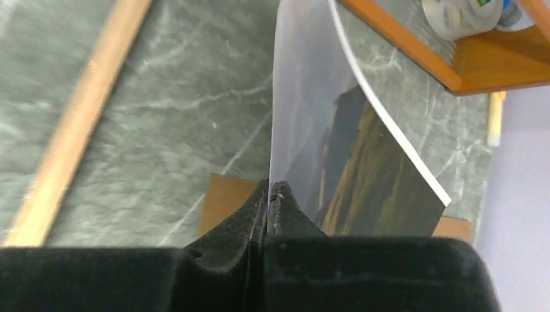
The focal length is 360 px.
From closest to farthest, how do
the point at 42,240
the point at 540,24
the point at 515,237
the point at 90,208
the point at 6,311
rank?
1. the point at 6,311
2. the point at 42,240
3. the point at 90,208
4. the point at 540,24
5. the point at 515,237

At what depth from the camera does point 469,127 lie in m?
0.517

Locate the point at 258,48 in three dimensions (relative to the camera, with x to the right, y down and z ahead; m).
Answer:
(-0.015, -0.101, 0.335)

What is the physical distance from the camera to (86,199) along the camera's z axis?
10.40 inches

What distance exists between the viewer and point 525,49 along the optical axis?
1.318ft

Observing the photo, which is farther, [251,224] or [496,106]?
[496,106]

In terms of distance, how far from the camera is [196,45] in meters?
0.304

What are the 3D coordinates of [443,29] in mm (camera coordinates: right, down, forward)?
(214, -161, 440)

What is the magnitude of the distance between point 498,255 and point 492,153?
0.514 ft

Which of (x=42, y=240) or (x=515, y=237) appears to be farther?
(x=515, y=237)

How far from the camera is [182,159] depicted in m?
0.300

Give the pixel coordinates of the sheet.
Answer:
[303,128]

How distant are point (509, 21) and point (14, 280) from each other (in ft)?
1.758

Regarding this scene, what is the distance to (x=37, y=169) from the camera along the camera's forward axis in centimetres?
24.9

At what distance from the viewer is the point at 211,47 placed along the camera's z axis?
311 mm

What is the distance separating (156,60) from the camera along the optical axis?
0.288 meters

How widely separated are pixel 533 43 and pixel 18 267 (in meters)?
0.506

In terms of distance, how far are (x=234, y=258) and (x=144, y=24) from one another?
263 mm
